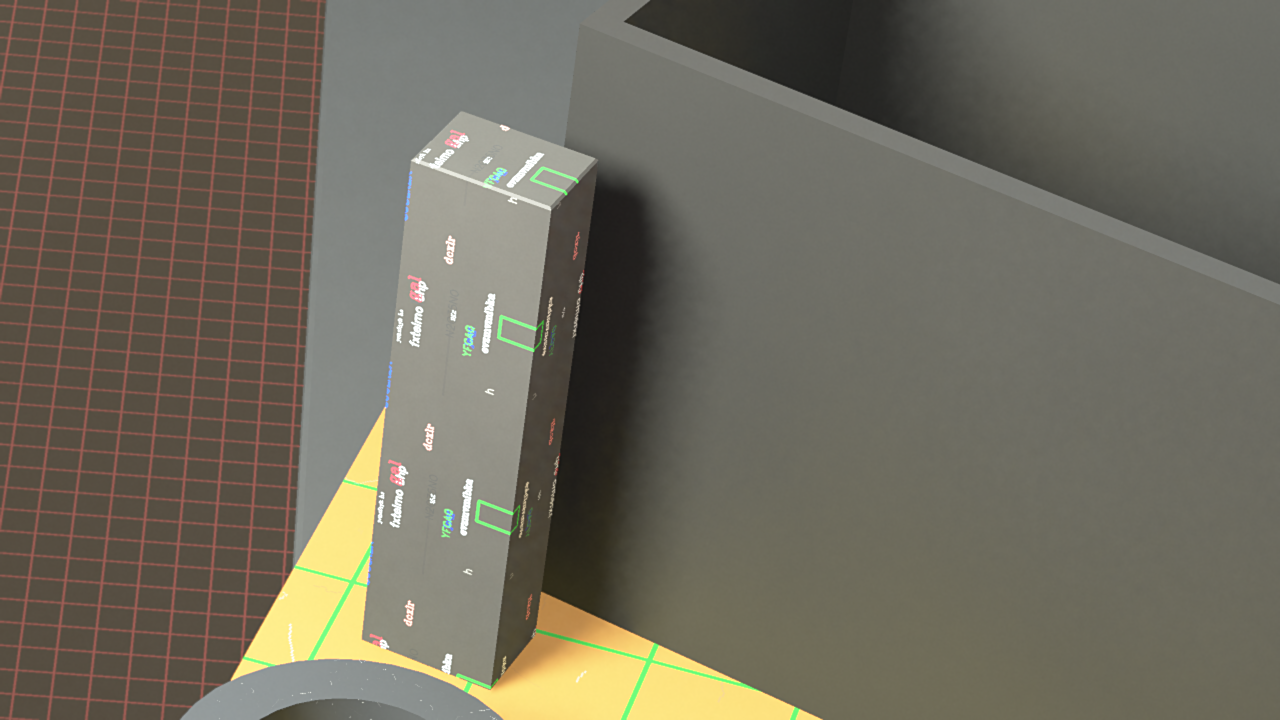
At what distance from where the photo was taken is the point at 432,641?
4.752 ft

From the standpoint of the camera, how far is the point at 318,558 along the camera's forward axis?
1.495 metres

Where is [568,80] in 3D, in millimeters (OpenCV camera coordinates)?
(-28, -111, 1763)

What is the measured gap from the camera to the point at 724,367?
140.8 cm

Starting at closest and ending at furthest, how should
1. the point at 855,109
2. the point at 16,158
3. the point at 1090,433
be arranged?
the point at 1090,433, the point at 855,109, the point at 16,158

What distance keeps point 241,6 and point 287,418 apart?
543 mm

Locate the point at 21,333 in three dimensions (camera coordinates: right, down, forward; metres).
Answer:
(-0.433, -0.019, 3.100)

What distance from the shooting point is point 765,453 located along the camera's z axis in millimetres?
1416

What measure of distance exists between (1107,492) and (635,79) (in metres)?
0.193

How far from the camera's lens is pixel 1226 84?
149.2 cm

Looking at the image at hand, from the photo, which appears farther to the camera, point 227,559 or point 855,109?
point 227,559

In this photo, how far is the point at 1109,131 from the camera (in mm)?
1525

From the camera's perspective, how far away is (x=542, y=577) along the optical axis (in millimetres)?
1460

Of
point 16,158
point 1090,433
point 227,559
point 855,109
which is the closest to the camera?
point 1090,433

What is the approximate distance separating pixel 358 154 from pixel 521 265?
14.08 inches

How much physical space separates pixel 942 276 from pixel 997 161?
214 millimetres

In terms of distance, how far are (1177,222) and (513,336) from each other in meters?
0.278

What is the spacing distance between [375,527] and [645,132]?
162 mm

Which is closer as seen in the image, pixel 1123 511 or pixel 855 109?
pixel 1123 511

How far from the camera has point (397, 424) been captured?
4.619 ft

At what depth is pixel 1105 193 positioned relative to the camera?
1.538 meters

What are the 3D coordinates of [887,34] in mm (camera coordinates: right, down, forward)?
(87, -114, 1553)

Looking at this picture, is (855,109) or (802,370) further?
(855,109)
